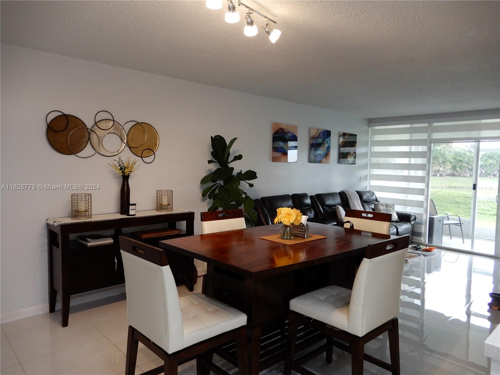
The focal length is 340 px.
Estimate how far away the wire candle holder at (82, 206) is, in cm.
331.8
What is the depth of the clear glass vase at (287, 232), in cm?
262.7
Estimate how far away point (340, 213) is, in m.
5.93
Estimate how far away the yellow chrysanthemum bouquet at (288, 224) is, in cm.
257.2
